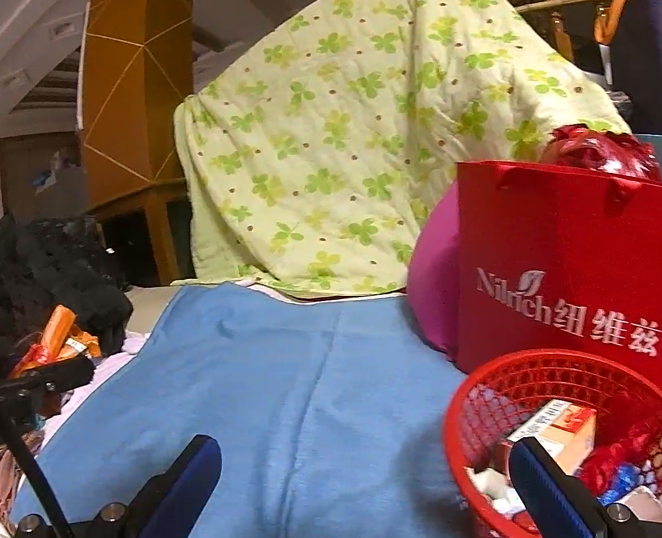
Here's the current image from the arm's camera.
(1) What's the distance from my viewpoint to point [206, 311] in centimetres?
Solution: About 87.1 cm
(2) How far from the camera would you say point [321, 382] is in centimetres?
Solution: About 53.1 cm
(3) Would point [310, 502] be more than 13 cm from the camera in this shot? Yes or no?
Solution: Yes
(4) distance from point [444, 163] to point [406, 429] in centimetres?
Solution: About 71.9 cm
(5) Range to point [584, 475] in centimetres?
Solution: About 19.1 cm
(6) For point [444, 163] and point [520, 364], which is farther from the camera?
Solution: Point [444, 163]
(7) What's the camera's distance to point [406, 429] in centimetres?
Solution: About 40.6 cm
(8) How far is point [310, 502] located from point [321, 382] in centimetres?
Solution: About 23.1 cm
